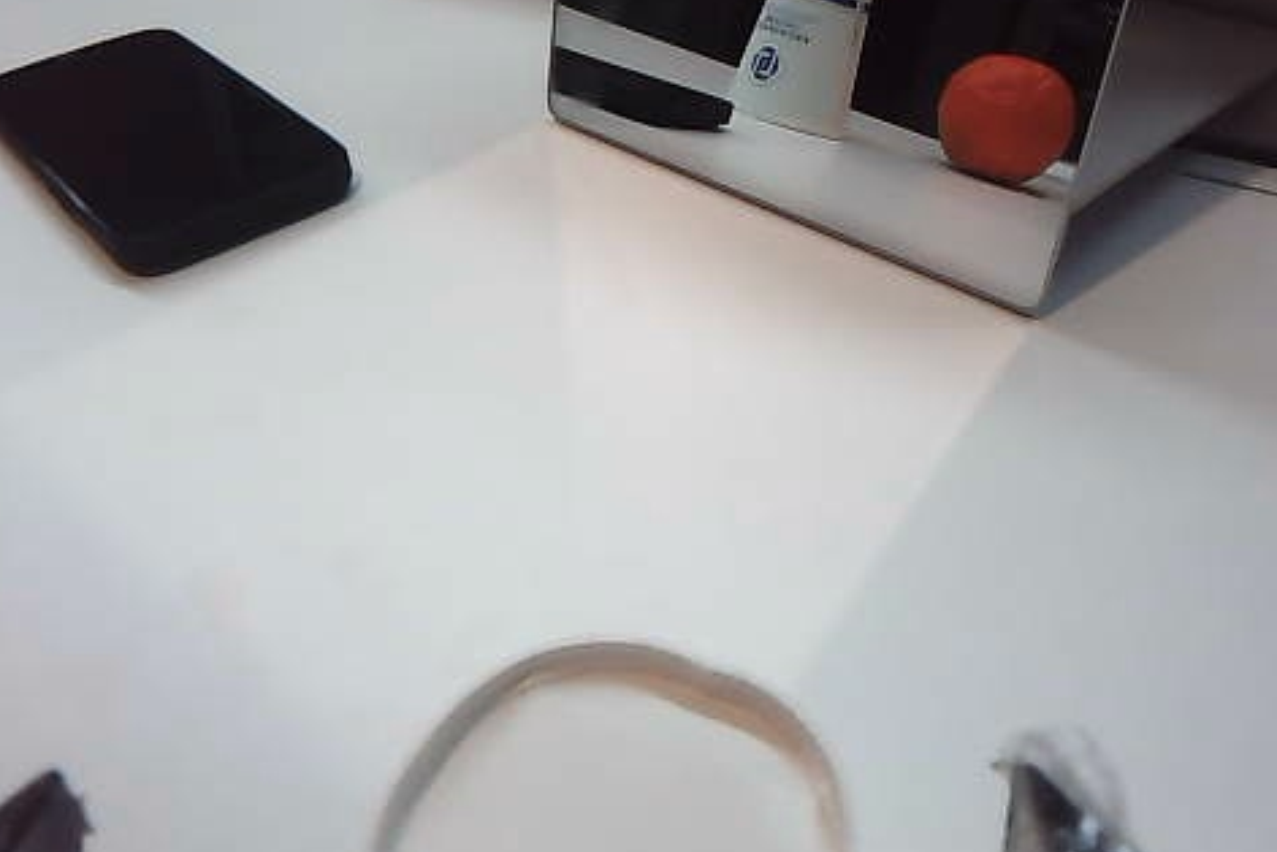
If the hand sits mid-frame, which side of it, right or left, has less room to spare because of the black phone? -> Left.
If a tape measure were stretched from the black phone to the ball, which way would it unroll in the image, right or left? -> Right.
